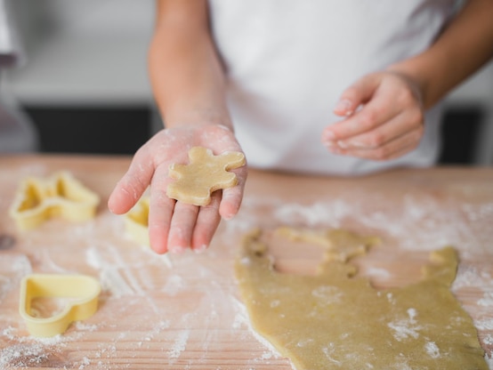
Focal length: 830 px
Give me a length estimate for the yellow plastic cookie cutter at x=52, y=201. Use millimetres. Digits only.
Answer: 82
